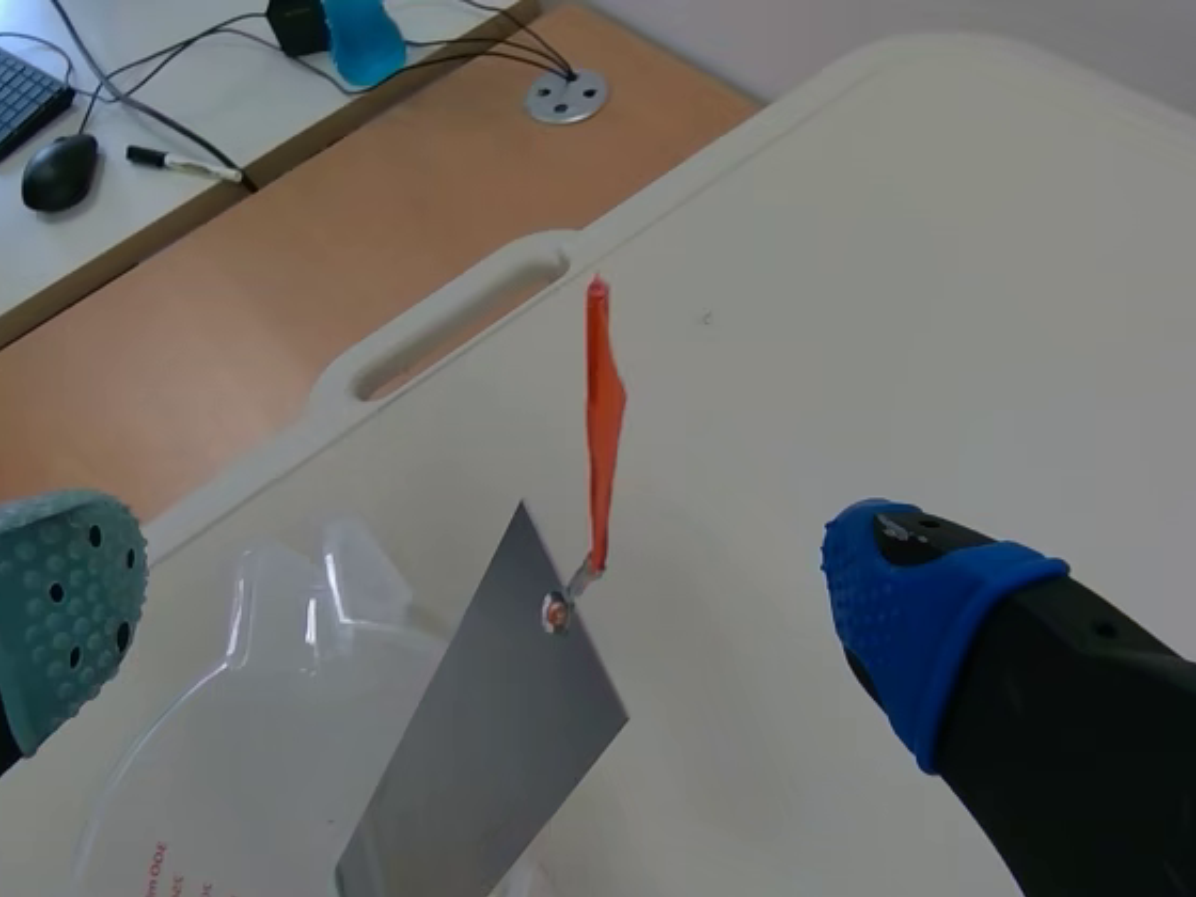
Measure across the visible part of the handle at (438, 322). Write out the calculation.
Actual size ≈ 13.1 cm
Edges: (308, 406), (576, 234)
Size in pixels = sqrt((576 - 308)^2 + (406 - 234)^2) = 318 px
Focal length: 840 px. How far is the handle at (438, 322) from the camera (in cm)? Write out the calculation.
Depth = focal length * actual size / size in pixels = 840 * 13.1 / 318 = 34.6 cm
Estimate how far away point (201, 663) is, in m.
0.281
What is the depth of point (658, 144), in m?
0.705
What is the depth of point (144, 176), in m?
0.771
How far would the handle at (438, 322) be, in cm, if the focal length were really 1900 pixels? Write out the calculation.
Depth = focal length * actual size / size in pixels = 1900 * 13.1 / 318 = 78.3 cm
